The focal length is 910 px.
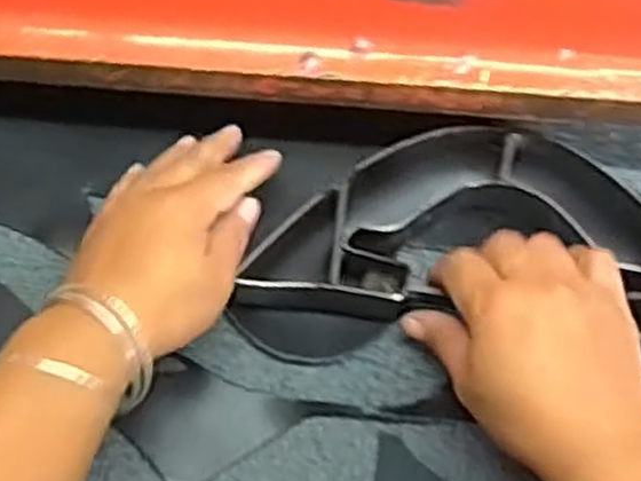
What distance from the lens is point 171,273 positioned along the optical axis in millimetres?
421

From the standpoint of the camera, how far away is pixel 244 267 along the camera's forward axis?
477 millimetres

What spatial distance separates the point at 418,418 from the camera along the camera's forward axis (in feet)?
1.55

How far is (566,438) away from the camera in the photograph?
1.286 feet

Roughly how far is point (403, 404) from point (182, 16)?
0.23 meters

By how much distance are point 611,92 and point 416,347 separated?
16.7 centimetres

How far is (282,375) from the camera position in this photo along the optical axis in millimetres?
480

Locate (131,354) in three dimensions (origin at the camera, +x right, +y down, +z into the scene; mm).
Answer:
(-85, 51, 405)

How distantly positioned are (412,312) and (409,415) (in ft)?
0.17

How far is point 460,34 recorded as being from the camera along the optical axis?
0.49 meters

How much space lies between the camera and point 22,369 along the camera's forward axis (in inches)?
14.96

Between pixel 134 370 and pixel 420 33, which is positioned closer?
pixel 134 370

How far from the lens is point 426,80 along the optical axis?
48.9 centimetres

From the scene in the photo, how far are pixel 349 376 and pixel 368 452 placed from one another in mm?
42

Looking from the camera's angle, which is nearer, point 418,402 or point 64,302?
point 64,302

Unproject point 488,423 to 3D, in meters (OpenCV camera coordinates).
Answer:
(0.075, 0.083, 0.419)

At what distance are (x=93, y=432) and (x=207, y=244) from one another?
107 millimetres

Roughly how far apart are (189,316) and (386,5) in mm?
187

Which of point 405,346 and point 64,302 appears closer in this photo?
point 64,302

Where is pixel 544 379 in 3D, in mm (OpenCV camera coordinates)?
(96, 60, 402)

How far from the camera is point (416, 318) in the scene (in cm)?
47.6
